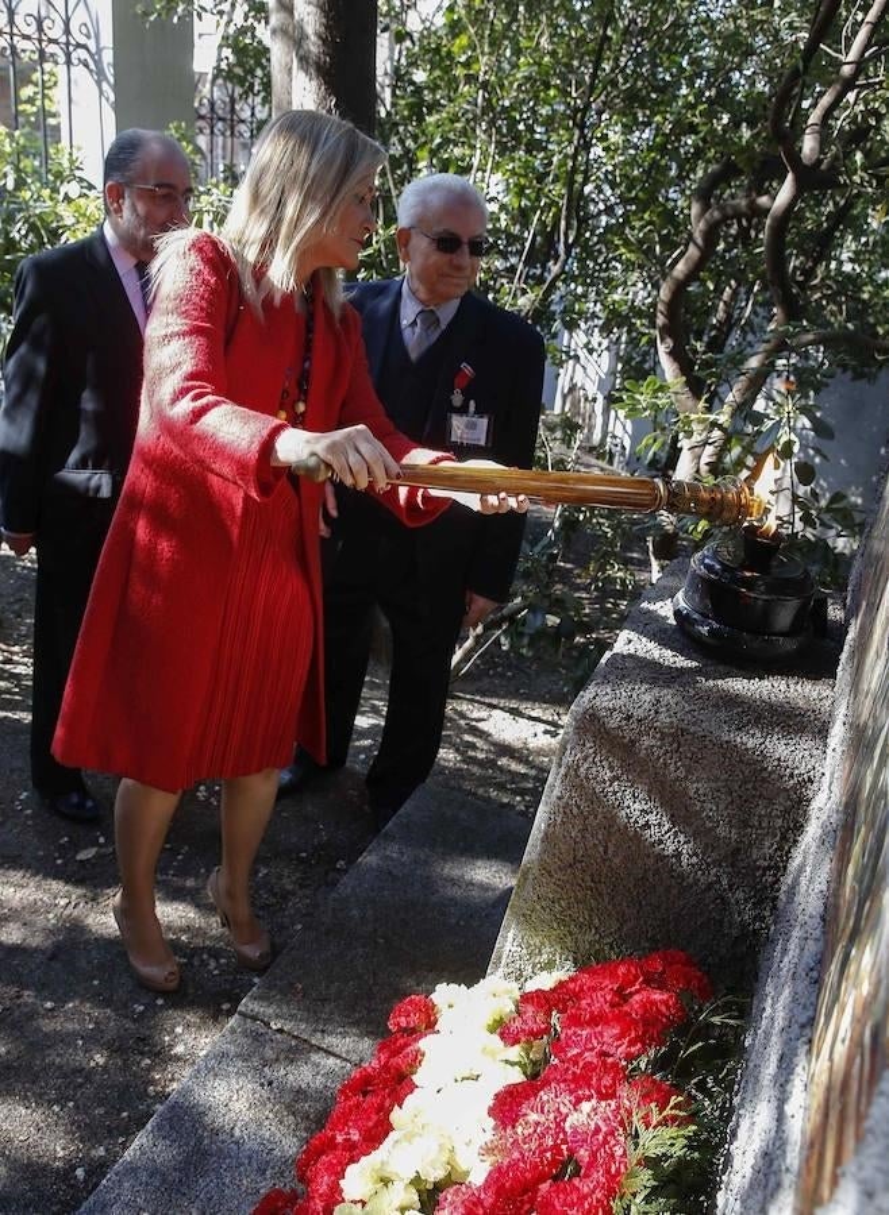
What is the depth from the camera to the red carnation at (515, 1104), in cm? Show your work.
Opposite edges: (538, 1081), (501, 1129)
Real size across the line of sight ≈ 9.5 cm
Size in pixels = √((538 − 501)² + (1129 − 1081)²) = 61 px
Focal length ≈ 1110 px
Distance from the camera = focal length × real size ÷ size in pixels = 1110 × 9.5 ÷ 61 = 172.9 cm
